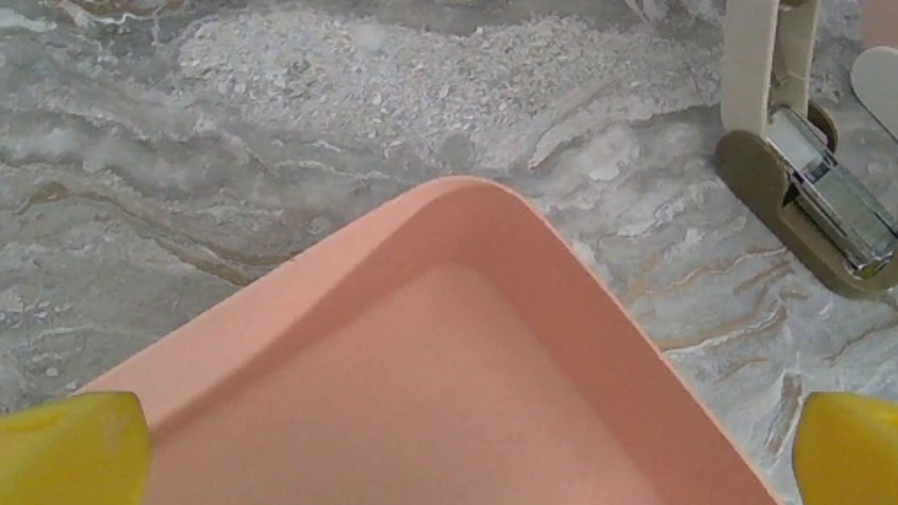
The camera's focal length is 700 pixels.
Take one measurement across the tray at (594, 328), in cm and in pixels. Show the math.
Real size ~ 12.7 cm
Edges: (92, 386), (684, 386)
Size in the image = 684 - 92 = 592 px
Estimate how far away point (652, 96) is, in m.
0.243
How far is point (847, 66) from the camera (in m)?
0.257
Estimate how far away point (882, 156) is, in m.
0.239
